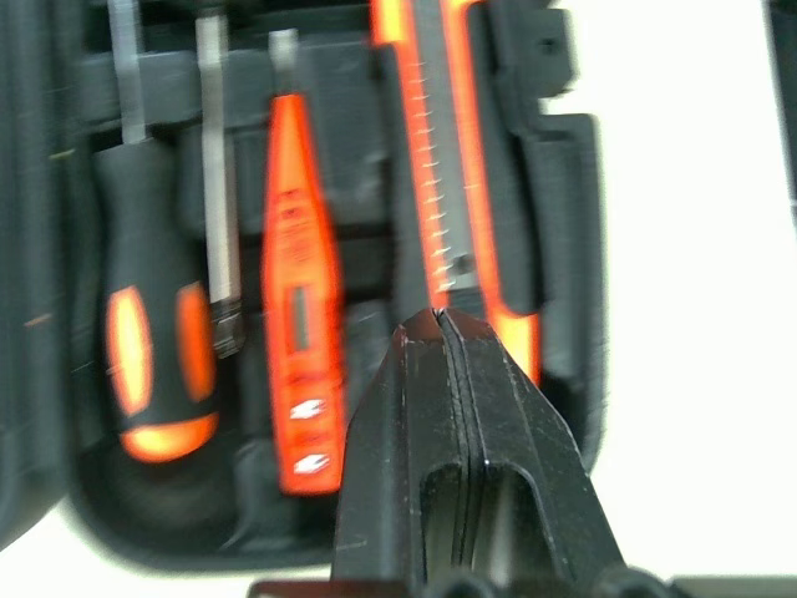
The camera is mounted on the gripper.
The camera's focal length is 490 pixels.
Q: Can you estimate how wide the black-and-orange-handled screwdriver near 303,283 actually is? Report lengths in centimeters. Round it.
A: Around 2 centimeters, I'd say.
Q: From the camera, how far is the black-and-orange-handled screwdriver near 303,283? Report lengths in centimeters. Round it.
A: That's 13 centimeters.
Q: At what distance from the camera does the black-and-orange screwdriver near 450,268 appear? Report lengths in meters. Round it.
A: I'd say 0.13 meters.
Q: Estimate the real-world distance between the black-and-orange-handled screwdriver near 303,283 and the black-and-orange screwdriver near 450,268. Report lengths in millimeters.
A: That's roughly 39 millimeters.
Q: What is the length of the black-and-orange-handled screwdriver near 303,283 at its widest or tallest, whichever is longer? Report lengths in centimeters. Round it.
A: Roughly 13 centimeters at its longest.
